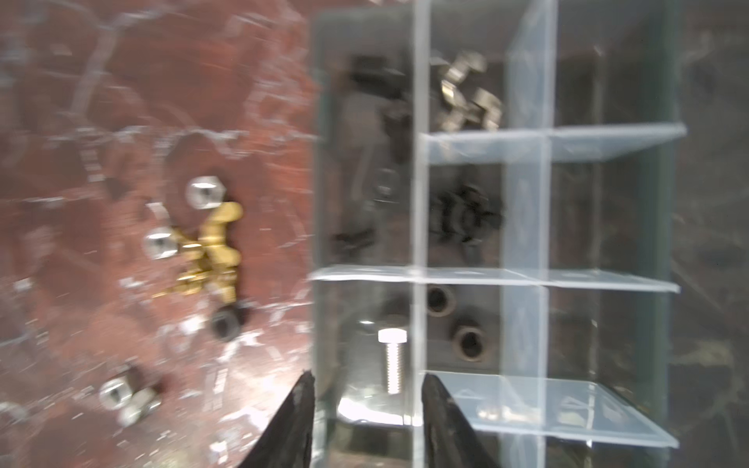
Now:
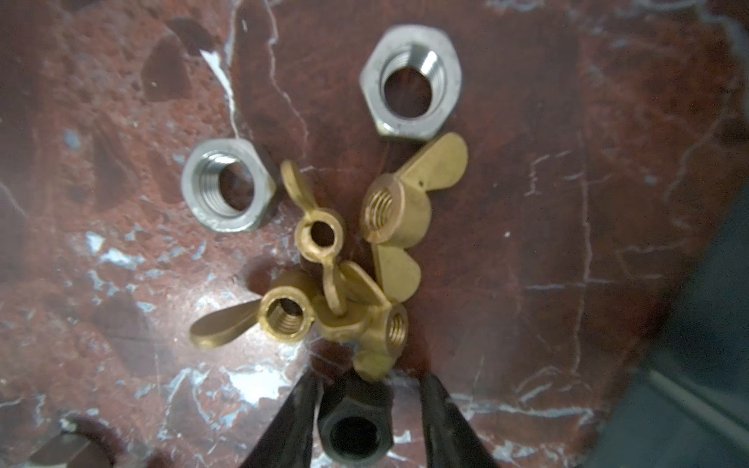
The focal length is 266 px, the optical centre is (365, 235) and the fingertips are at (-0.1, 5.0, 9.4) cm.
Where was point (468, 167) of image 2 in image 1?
[244, 209]
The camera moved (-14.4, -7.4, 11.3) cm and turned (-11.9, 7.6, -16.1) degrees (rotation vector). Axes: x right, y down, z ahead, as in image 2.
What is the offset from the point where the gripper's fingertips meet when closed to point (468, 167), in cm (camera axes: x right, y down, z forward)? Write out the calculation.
In image 1: (244, 209)
Lens distortion: small
Corrected for the turn = (244, 209) rotated by (11.9, -7.6, 16.1) degrees = (212, 104)
Parallax in x = 212 - 468 = -256 px
Pixels from centre = 212 - 365 = -153 px
Depth = (focal length * move right - pixels from centre * move ahead) / parallax = (266 * (-14.4) - (-153) * 11.3) / (-256) = (-3830.4 - (-1728.9)) / (-256) = -2101.5 / (-256) = 8.2 cm
Right of the camera = (x - centre x) * depth / focal length = (468 - 365) * 8.2 / 266 = 3.2 cm
Down from the camera = (y - centre y) * depth / focal length = (167 - 235) * 8.2 / 266 = -2.1 cm
From the fingertips = (right, down, depth) - fingertips = (3.2, -2.1, 8.2) - (-0.1, 5.0, 9.4) = (3.3, -7.1, -1.2) cm
Is that point where the fingertips would close? no
